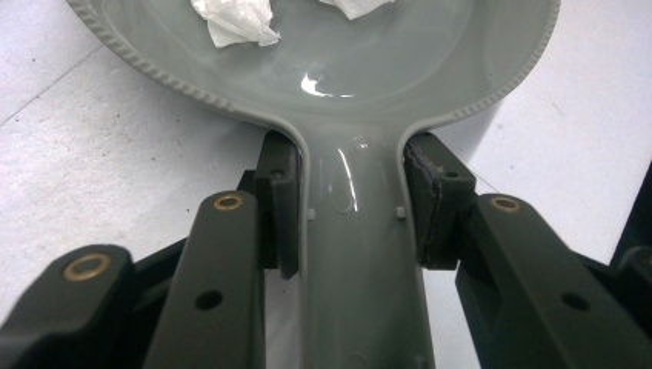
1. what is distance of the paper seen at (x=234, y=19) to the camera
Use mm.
Roughly 106 millimetres.
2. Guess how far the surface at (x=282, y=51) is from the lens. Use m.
0.111 metres from the camera.
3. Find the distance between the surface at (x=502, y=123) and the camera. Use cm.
The depth is 13.4 centimetres.
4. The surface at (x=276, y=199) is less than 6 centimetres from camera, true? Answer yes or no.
No
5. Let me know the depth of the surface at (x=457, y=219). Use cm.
Roughly 7.7 centimetres.
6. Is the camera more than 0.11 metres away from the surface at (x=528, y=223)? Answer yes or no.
No
